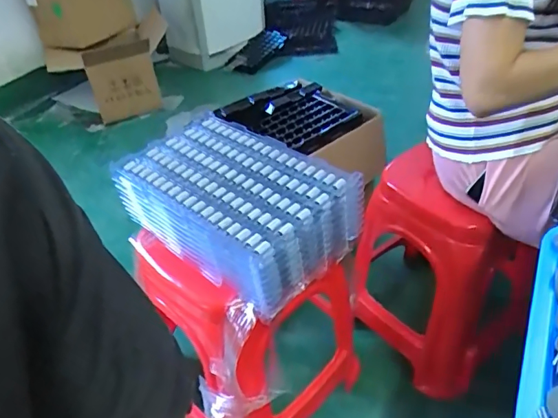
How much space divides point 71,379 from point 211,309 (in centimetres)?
48.5

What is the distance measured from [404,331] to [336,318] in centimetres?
16.4

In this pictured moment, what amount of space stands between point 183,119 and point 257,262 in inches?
66.01

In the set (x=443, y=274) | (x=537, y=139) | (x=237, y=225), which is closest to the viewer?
(x=237, y=225)

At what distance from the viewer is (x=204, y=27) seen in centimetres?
271.0

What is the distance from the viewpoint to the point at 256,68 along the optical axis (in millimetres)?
2677

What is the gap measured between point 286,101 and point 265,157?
2.327 ft

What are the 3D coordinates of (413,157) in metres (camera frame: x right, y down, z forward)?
(0.300, -0.116, 1.041)

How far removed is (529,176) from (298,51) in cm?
215.3

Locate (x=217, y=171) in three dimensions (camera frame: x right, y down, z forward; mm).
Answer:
(-104, -63, 783)

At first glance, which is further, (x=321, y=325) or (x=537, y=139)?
(x=321, y=325)

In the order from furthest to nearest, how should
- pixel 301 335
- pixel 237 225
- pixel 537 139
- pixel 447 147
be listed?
pixel 301 335 → pixel 447 147 → pixel 537 139 → pixel 237 225

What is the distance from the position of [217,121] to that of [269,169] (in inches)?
7.73

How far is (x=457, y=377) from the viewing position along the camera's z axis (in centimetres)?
105.9

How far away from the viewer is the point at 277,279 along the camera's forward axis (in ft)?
2.229

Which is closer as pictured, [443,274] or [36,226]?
[36,226]

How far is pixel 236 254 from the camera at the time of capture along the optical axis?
65.4 cm

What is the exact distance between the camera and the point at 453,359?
102.4cm

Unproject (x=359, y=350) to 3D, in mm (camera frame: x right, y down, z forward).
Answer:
(203, 357, 1173)

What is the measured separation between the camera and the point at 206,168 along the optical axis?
796 mm

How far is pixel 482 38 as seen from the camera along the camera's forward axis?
67.6 centimetres

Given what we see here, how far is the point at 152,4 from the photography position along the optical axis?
2.631 m

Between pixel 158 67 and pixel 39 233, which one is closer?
pixel 39 233
